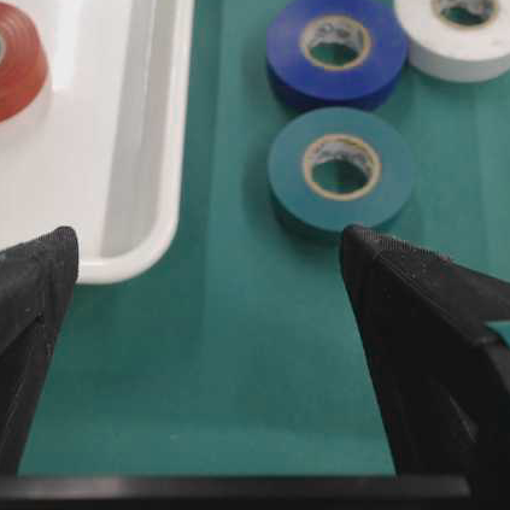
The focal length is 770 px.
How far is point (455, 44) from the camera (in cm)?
40.9
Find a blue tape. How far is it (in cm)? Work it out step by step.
Position in the image: (303, 82)
Edge pixels: (267, 51), (406, 49)
Span in the image = √((406 − 267)² + (51 − 49)²) = 139 px
Physical span ≈ 7.4 cm
Depth = focal length × physical span ÷ span in the image = 770 × 7.4 ÷ 139 = 41.0 cm
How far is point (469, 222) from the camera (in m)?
0.381
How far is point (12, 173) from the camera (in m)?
0.405
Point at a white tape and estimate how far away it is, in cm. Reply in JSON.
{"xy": [467, 12], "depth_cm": 44.2}
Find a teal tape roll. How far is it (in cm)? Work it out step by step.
Position in the image: (324, 135)
Edge pixels: (271, 191), (408, 148)
Span in the image = √((408 − 271)² + (191 − 148)²) = 144 px
Physical span ≈ 7.2 cm
Depth = focal length × physical span ÷ span in the image = 770 × 7.2 ÷ 144 = 38.5 cm
